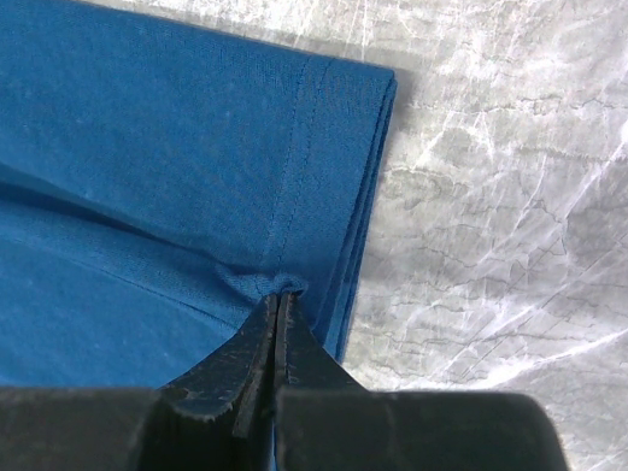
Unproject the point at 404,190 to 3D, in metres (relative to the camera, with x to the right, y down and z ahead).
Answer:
(0.031, -0.015, 0.163)

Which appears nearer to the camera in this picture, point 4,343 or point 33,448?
point 33,448

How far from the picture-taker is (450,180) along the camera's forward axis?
0.158 metres

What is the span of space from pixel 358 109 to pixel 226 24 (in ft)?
0.169

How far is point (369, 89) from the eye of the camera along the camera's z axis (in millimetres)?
147

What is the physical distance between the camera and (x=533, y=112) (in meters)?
0.144

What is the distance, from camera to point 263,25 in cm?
15.1

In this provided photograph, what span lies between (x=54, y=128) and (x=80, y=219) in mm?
37

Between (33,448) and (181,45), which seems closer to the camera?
(33,448)

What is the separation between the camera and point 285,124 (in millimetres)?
156

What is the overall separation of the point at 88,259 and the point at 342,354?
0.112 metres

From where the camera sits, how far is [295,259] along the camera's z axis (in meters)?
0.171

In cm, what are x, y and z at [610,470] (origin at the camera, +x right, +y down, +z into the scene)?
(12.1, 9.6, 19.3)

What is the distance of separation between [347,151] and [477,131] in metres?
0.041

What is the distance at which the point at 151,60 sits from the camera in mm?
158

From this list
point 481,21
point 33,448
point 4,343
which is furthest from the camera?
point 4,343

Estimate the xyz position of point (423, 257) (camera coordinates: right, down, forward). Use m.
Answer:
(0.039, 0.008, 0.172)

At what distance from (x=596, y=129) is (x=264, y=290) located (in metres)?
0.119

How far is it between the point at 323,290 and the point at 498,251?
0.062 m

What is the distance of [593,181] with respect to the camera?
14.9 cm

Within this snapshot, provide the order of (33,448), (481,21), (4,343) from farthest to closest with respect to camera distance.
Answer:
(4,343) → (481,21) → (33,448)

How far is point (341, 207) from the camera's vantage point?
0.526 ft
